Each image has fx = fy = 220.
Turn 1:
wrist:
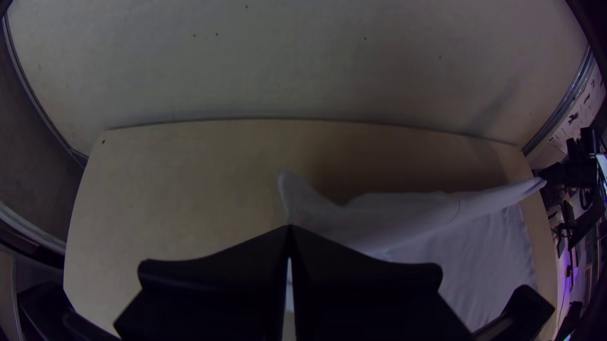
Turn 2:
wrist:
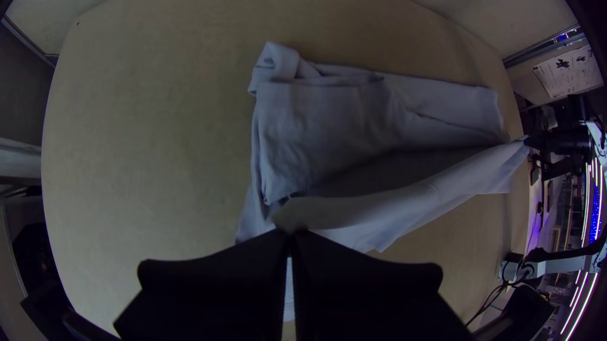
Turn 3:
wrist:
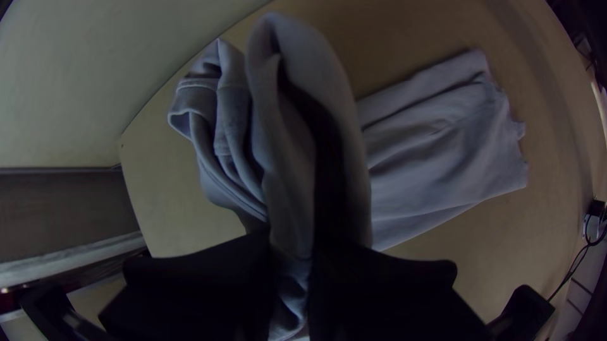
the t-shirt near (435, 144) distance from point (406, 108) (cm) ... 5.7
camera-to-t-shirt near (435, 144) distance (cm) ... 22.0
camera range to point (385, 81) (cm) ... 24.5
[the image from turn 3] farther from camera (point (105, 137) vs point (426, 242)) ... point (105, 137)
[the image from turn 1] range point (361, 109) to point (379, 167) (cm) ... 11.0
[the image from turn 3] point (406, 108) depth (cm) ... 23.0
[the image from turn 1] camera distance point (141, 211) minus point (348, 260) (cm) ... 17.6
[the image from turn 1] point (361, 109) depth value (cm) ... 35.5
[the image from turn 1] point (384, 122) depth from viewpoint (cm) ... 38.1
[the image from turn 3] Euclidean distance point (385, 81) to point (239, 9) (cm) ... 26.6
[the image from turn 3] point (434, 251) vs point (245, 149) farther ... point (434, 251)
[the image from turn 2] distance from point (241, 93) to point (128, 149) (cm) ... 14.2
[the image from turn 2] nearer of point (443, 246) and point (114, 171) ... point (114, 171)
